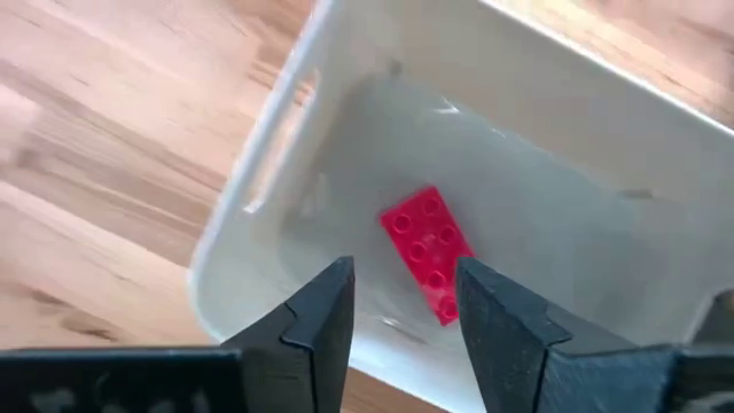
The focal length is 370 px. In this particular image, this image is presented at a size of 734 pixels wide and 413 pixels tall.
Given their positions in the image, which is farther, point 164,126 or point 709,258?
point 164,126

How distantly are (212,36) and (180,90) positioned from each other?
0.110 ft

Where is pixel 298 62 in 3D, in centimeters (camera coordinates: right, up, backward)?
(-2.4, 4.7, -11.9)

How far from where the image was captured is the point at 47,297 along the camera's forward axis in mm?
198

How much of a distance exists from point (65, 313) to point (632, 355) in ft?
0.84

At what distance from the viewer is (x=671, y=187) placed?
17.4 centimetres

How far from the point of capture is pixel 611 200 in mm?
204

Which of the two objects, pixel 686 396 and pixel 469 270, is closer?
pixel 686 396

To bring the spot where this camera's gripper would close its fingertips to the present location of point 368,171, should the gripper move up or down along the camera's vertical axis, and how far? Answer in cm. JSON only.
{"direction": "up", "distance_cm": 3.8}

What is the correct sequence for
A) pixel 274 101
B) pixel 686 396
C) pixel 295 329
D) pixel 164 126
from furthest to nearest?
pixel 164 126 > pixel 274 101 > pixel 295 329 > pixel 686 396

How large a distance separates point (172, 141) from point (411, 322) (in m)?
0.16

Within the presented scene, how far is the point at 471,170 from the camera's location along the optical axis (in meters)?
0.20

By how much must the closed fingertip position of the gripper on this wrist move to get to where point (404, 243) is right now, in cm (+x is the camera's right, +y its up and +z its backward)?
(0.5, 0.0, -8.1)

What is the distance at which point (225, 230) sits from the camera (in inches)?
4.93

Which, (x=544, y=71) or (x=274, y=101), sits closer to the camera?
(x=274, y=101)

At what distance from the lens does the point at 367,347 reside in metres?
0.20

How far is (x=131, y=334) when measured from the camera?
0.660 ft

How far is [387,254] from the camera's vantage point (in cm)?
20.6

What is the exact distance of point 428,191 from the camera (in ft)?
0.62

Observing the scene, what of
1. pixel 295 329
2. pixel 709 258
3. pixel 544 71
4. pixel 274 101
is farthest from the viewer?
pixel 709 258

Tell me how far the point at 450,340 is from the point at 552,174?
108mm

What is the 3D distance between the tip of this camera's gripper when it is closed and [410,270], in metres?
0.08

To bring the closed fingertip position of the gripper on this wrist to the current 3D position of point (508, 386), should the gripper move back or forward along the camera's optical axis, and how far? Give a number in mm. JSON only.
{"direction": "back", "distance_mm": 35}

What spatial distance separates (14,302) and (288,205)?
0.510 ft

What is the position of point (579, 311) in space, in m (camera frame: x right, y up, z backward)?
(0.116, -0.058, -0.208)

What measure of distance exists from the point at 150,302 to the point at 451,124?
0.19 metres

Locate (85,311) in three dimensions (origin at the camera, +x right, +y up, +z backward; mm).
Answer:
(-157, -56, -199)
